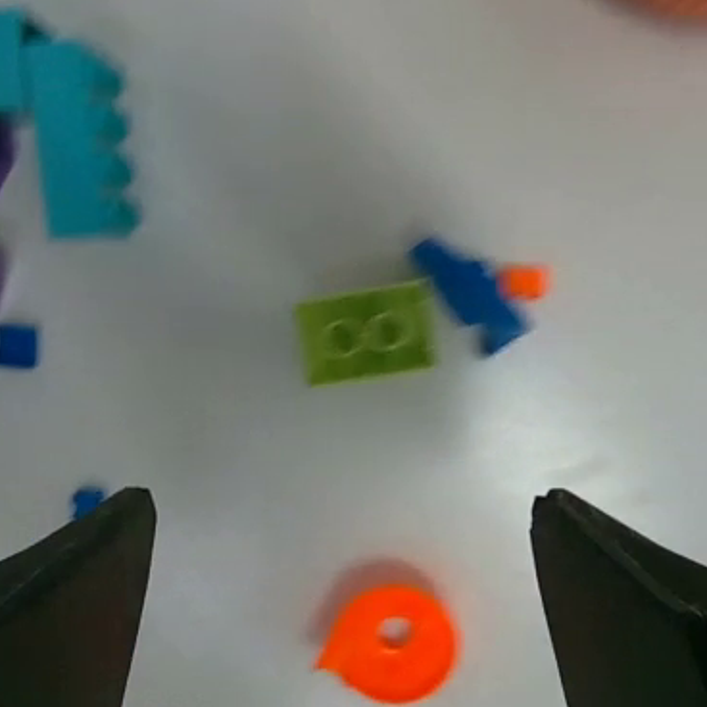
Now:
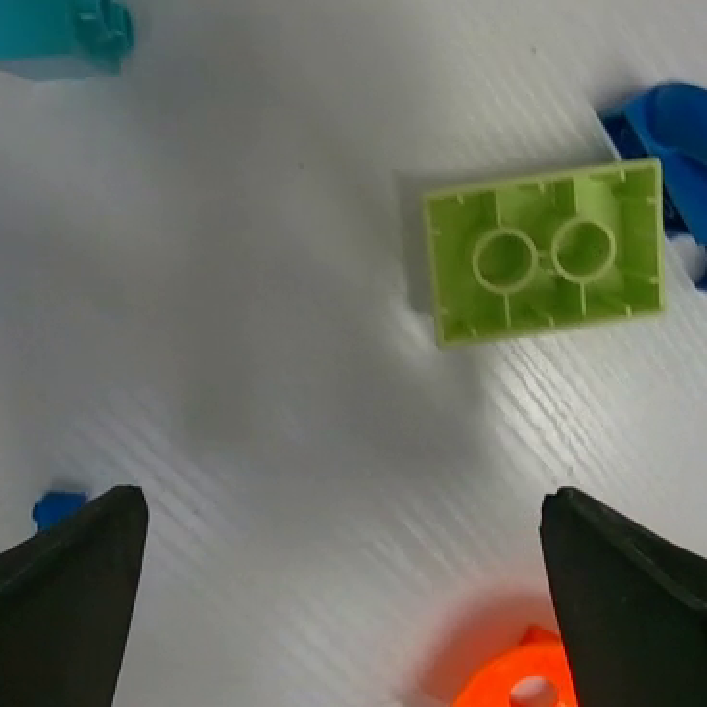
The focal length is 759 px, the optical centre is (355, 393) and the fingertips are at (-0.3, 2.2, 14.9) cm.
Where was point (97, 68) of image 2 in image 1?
[119, 236]
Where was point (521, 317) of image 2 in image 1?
[352, 371]
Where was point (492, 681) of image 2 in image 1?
[363, 618]
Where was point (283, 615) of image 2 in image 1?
[222, 576]
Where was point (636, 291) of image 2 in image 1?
[418, 355]
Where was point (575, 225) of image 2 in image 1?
[381, 318]
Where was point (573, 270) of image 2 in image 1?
[381, 344]
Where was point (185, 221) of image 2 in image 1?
[166, 322]
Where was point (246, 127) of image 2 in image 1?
[203, 268]
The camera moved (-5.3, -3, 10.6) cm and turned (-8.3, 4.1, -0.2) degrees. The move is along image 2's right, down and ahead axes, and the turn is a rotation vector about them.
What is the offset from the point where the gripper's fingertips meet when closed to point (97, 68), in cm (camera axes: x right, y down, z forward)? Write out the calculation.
Same point in image 1: (119, 236)
Lens distortion: small
Without the rotation = (119, 236) rotated by (8.3, -4.1, 0.2) degrees = (47, 110)
Disparity in x = 47 - 97 = -50 px
Pixels from centre = 47 - 355 = -308 px
Depth = (focal length × move right - pixels from centre × move ahead) / disparity = (759 × (-5.3) - (-308) × 10.6) / (-50) = (-4022.7 - (-3264.8)) / (-50) = -757.9 / (-50) = 15.2 cm
Right of the camera = (x - centre x) × depth / focal length = (97 - 355) × 15.2 / 759 = -5.2 cm
Down from the camera = (y - centre y) × depth / focal length = (68 - 393) × 15.2 / 759 = -6.5 cm
Offset = (right, down, depth) - fingertips = (-5.2, -6.5, 15.2) - (-0.3, 2.2, 14.9) = (-4.9, -8.7, 0.3) cm
Between the fingers? no
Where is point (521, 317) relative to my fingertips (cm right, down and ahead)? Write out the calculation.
Same point in image 1: (352, 371)
Lens distortion: small
Without the rotation = (352, 371) rotated by (8.3, -4.1, 0.2) degrees = (297, 259)
Disparity in x = 297 - 521 = -224 px
Pixels from centre = 297 - 355 = -58 px
Depth = (focal length × move right - pixels from centre × move ahead) / disparity = (759 × (-5.3) - (-58) × 10.6) / (-224) = (-4022.7 - (-614.8)) / (-224) = -3407.9 / (-224) = 15.2 cm
Right of the camera = (x - centre x) × depth / focal length = (521 - 355) × 15.2 / 759 = 3.3 cm
Down from the camera = (y - centre y) × depth / focal length = (317 - 393) × 15.2 / 759 = -1.5 cm
Offset = (right, down, depth) - fingertips = (3.3, -1.5, 15.2) - (-0.3, 2.2, 14.9) = (3.6, -3.7, 0.3) cm
Between the fingers? no
